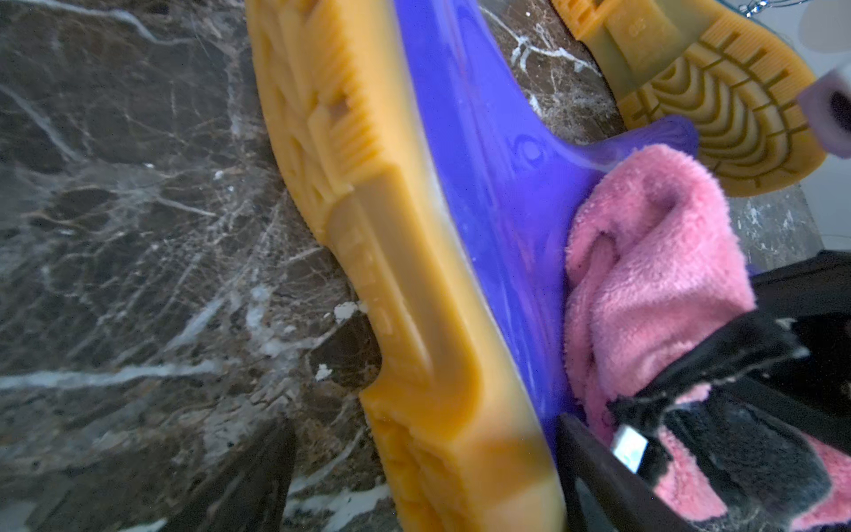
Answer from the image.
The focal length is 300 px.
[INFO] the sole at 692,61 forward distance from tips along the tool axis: 0.179 metres.
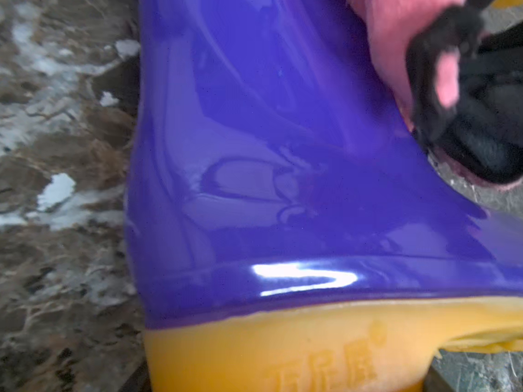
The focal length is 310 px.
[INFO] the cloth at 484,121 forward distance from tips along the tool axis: 0.083 metres.
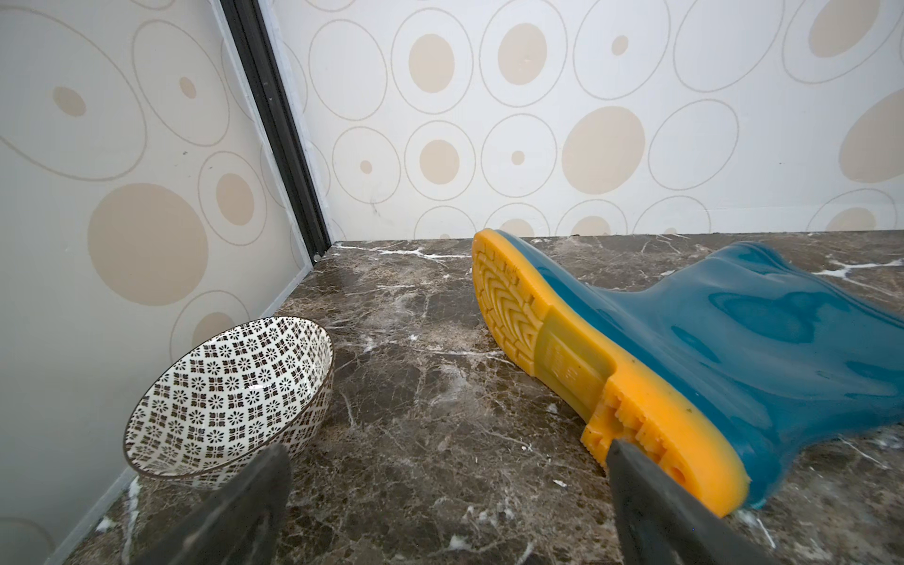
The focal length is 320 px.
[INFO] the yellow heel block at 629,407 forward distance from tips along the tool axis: 0.058 metres.
